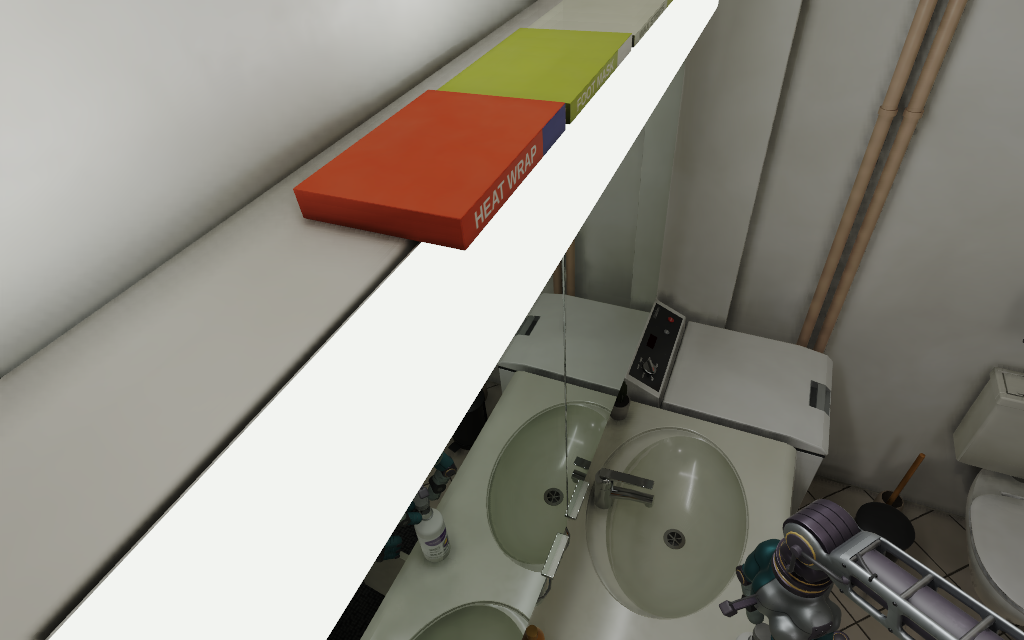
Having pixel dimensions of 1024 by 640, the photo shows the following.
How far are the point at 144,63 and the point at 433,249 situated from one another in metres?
0.184

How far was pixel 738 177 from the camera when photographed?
166.5cm

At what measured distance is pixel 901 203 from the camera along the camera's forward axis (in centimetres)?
166.1

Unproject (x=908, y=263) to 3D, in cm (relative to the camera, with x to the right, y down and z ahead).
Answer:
(122.1, -17.4, 176.3)

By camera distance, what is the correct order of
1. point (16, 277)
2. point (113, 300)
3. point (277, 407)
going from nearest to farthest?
point (277, 407) → point (16, 277) → point (113, 300)

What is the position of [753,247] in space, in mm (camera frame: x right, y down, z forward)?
(819, -246, 1940)

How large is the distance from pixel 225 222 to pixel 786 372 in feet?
5.893

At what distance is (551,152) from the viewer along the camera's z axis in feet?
1.380

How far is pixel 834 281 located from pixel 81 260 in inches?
81.08

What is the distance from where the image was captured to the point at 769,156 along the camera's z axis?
1728 mm

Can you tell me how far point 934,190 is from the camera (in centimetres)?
160.4

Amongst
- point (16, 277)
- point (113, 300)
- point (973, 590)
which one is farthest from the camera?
point (973, 590)

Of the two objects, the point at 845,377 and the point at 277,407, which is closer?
the point at 277,407

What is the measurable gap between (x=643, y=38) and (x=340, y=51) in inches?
12.76

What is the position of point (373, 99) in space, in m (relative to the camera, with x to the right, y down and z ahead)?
(-0.119, -0.190, 0.492)

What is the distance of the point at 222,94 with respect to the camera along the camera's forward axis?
1.178 ft

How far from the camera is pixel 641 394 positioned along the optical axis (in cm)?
177.4

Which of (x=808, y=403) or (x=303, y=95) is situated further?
(x=808, y=403)

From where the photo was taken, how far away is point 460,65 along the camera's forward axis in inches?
22.65

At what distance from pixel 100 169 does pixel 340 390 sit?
18.5 cm

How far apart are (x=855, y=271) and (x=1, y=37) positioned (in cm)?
200.5

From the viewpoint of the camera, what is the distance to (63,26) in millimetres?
274

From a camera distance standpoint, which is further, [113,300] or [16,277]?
[113,300]
